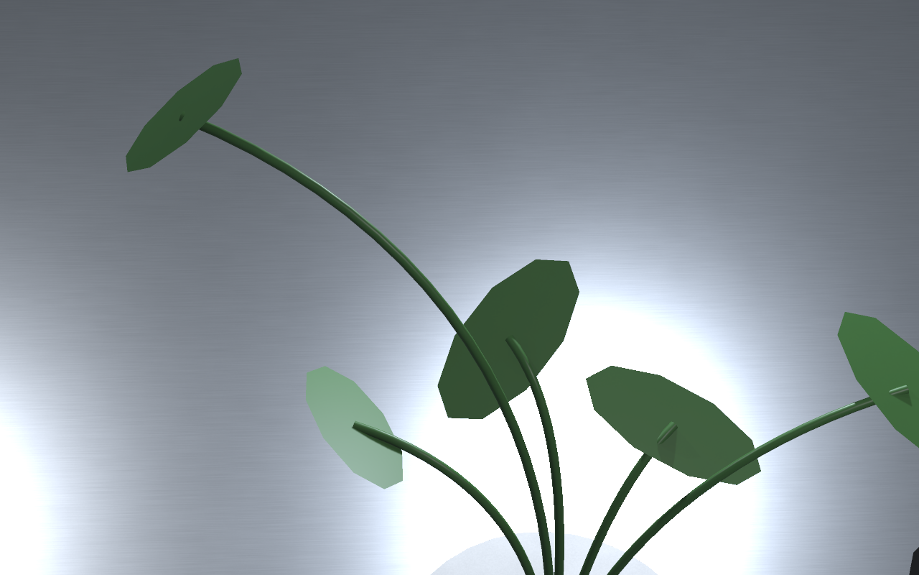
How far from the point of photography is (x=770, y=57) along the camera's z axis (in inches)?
58.86

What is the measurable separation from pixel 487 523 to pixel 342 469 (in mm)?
85

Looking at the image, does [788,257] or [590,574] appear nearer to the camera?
[590,574]

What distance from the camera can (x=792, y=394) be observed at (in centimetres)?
133.9

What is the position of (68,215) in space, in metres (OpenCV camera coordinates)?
(-0.228, -0.042, 1.383)

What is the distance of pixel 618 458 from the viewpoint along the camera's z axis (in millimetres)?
1306

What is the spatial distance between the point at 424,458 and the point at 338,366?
1.191 ft

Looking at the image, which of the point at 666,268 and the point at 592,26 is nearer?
the point at 666,268

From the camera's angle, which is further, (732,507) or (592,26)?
(592,26)

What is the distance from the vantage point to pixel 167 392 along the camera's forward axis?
131.3 centimetres

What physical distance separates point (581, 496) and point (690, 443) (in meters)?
0.295

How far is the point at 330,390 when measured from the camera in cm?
99.1

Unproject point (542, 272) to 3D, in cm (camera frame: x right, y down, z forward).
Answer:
(3.4, -0.6, 97.5)

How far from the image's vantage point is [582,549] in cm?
111.6

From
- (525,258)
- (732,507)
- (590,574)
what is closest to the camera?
(590,574)

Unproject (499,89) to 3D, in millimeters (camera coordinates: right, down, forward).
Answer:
(25, -122, 1464)

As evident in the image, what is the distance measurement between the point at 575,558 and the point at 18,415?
0.353 meters

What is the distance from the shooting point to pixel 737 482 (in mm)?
1001

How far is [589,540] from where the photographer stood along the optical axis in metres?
1.119

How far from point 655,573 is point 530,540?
0.060m

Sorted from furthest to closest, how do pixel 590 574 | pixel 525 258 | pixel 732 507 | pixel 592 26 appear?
pixel 592 26 > pixel 525 258 > pixel 732 507 > pixel 590 574

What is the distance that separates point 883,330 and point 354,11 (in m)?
0.581

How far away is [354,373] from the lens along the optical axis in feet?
4.359
